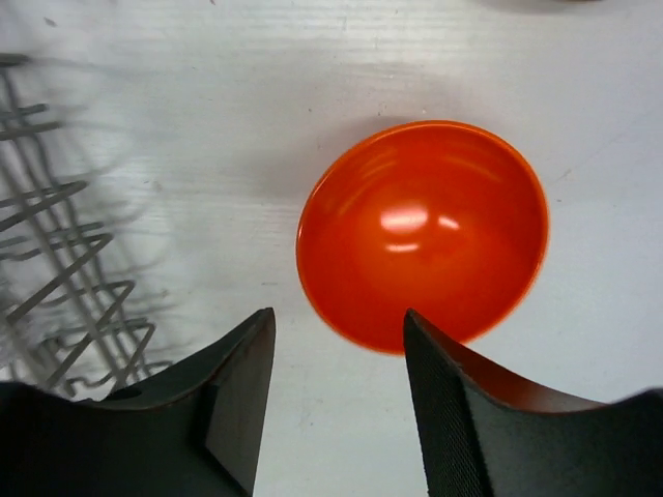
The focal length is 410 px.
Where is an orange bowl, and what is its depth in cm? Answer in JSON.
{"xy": [427, 220], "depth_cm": 22.2}
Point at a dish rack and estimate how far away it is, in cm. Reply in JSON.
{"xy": [73, 316], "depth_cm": 23.7}
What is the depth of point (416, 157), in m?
0.199
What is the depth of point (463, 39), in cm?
19.1
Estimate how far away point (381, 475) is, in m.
0.322
